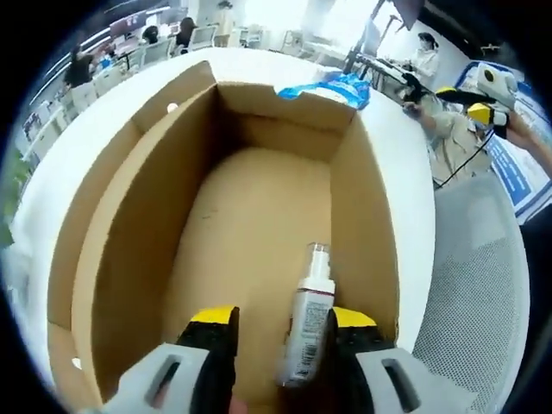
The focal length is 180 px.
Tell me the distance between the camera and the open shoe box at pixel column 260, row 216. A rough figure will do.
Approx. 0.18 m.

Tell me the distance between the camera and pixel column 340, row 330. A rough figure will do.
Approx. 0.08 m.

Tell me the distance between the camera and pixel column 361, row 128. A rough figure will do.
Approx. 0.14 m.

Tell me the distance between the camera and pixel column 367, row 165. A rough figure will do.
Approx. 0.13 m.

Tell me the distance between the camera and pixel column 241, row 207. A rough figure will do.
Approx. 0.18 m.

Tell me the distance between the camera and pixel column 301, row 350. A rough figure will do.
Approx. 0.11 m.

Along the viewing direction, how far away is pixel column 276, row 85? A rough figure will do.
Approx. 0.34 m.

